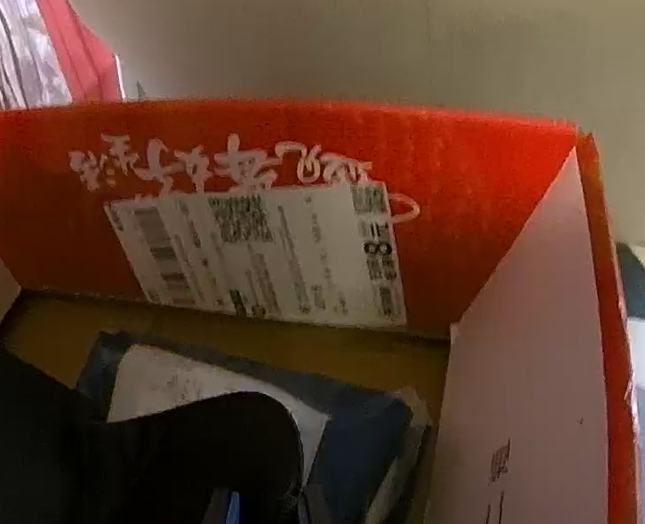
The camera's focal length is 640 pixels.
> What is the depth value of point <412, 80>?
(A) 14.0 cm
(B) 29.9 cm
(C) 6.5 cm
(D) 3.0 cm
(B)
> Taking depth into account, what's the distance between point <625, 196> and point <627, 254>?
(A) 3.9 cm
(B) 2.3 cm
(A)
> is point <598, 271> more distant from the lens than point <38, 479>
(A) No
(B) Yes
(A)
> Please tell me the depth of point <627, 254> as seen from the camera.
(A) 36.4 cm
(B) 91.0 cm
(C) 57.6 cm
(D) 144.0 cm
(A)
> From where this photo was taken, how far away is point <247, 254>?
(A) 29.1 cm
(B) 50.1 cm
(A)
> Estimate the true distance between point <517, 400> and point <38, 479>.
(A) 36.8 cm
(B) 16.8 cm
(B)
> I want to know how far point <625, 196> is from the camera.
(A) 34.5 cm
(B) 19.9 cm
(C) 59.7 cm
(A)
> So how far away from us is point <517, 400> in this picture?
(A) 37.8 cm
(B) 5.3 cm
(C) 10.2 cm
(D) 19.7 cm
(D)
